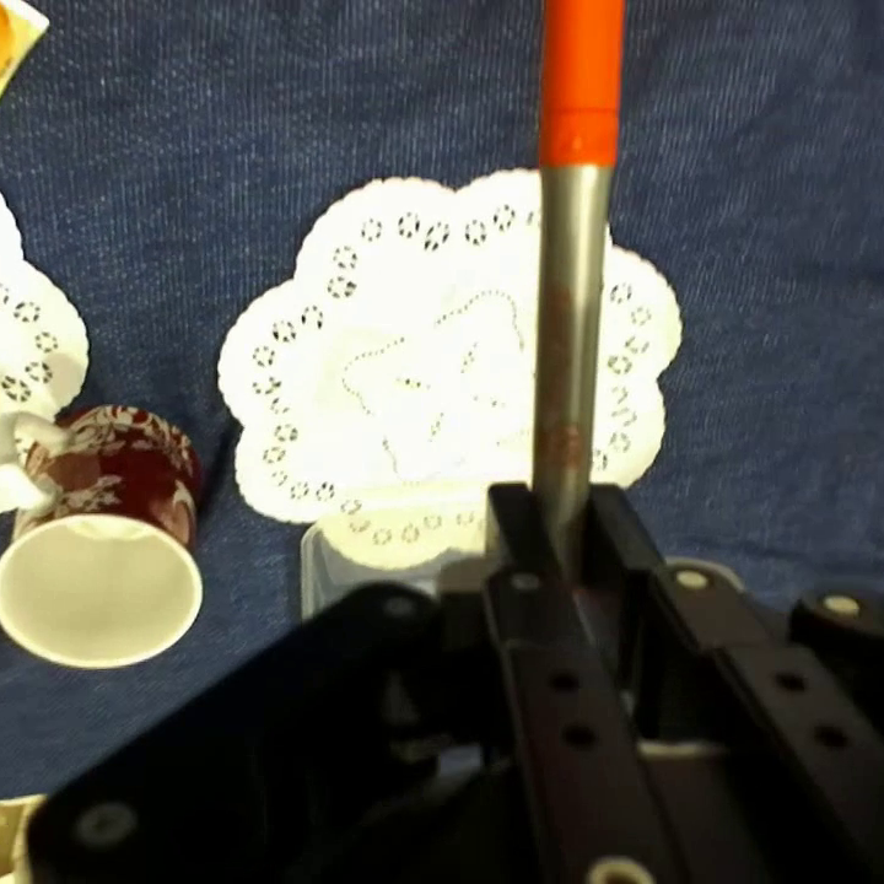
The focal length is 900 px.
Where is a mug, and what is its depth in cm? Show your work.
Location: (95, 585)
Edge pixels: (96, 408), (96, 667)
Apparent size = 667 - 408 = 259 px
True size ≈ 12.6 cm
Distance from the camera = focal length × true size / apparent size = 900 × 12.6 / 259 = 43.8 cm
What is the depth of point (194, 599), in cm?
41.5
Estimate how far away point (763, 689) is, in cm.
9.6
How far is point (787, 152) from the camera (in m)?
0.442
